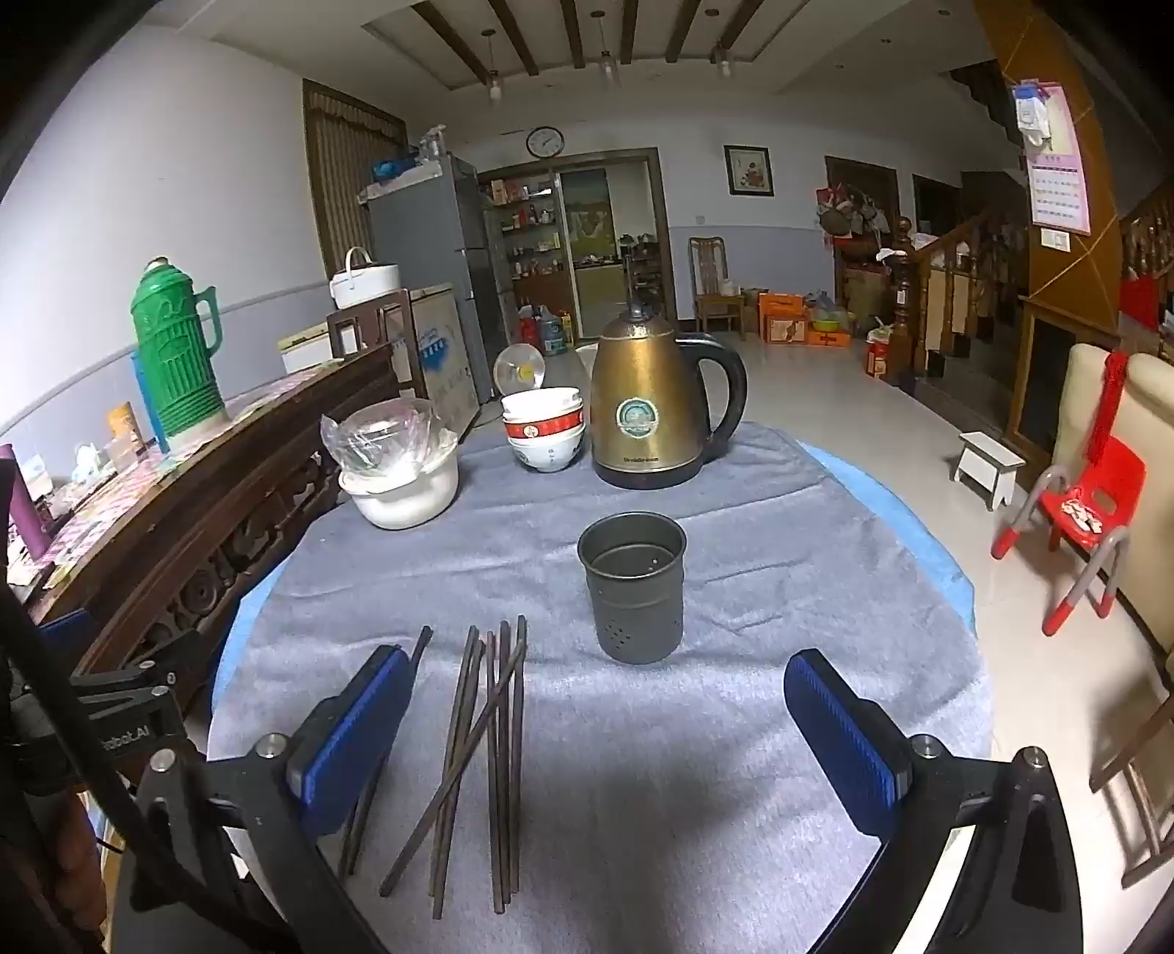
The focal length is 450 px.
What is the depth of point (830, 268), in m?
3.854
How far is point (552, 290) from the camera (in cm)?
424.6
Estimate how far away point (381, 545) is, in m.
0.560
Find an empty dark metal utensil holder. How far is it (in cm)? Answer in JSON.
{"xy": [635, 595], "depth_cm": 31.2}
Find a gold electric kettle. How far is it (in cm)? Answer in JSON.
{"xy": [650, 408], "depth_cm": 53.5}
